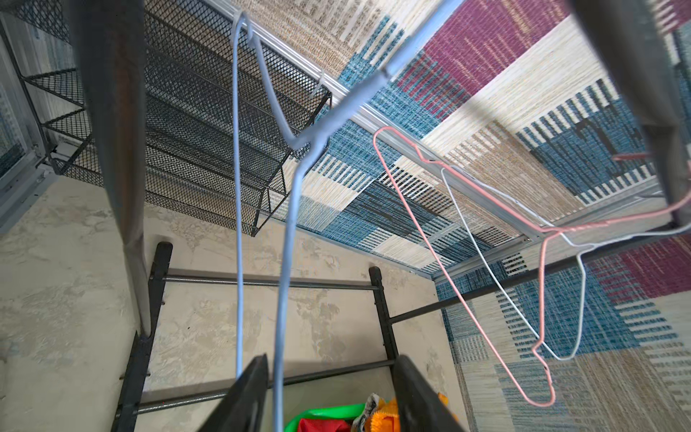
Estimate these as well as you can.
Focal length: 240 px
What's the camera depth reading for pixel (197,113)? (in cm) Use a full sentence. Answer: Along the camera's viewing axis, pixel (197,113) is 44.7 centimeters out.
Tell me how far into the scene pixel (460,273) sits, measured from the camera. (in cm) Use a full sentence. Answer: The distance between the lens and pixel (460,273) is 93.0 centimeters.
Camera-to-pixel (373,293) range? (in cm) Use a full sentence. Answer: Pixel (373,293) is at a depth of 71.5 centimeters.
Pixel (259,383) and pixel (409,153): how much farther off is the second one? (in cm) Use a full sentence. Answer: Taking pixel (259,383) as the reference, pixel (409,153) is farther away by 44.2 centimeters.
i need the depth for pixel (515,271)
(in cm) Use a full sentence. Answer: From where the picture was taken, pixel (515,271) is about 80.3 centimeters away.
